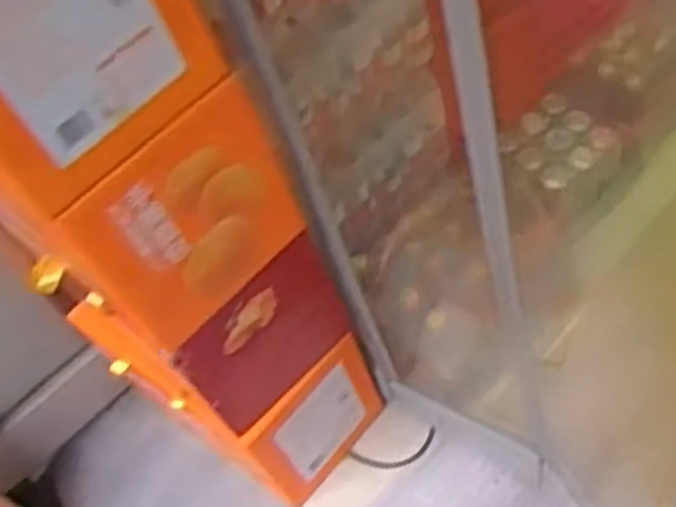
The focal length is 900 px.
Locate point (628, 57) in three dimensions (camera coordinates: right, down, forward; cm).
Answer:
(65.1, -43.8, 197.8)

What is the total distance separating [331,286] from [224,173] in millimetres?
310

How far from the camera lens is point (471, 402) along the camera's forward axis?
1.610 meters

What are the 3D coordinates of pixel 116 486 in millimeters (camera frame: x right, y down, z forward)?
(-408, 449, 1797)

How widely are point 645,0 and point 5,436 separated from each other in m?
1.550

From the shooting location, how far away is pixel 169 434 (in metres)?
1.750

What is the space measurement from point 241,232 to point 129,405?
31.74 inches

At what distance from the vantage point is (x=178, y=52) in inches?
36.69

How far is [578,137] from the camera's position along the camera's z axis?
171.3 cm

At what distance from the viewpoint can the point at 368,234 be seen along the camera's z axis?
162.5cm

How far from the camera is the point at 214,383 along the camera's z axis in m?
1.264

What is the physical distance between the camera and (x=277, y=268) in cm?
123.0

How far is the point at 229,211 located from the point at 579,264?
790 mm

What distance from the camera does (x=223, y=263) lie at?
1153 millimetres

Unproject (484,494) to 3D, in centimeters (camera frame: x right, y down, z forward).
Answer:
(25.5, 42.1, 151.8)

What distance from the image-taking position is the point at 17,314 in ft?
5.879

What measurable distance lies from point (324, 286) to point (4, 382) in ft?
2.590
